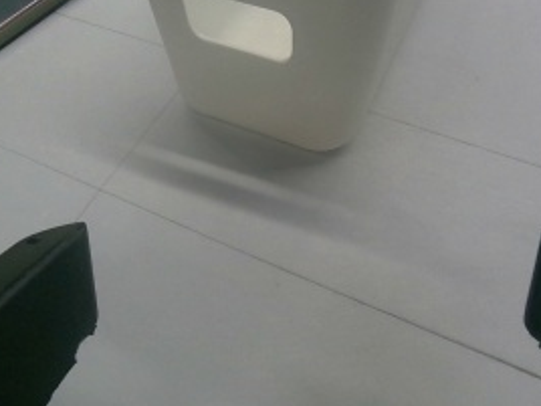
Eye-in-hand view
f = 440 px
1. Distance between the point at (x=388, y=1) and the point at (x=49, y=269) please
In cm, please.
12.1
2. Distance between the point at (x=103, y=295) and the point at (x=265, y=211) please
In cm, please.
7.3
3. Distance between the point at (x=112, y=130) and the point at (x=366, y=7) please
In cm, please.
13.5
4. At what distance from the camera does the point at (x=265, y=211) appear? In cm, please.
18.7
5. Depth reading at the point at (x=112, y=130)? In cm, please.
21.3
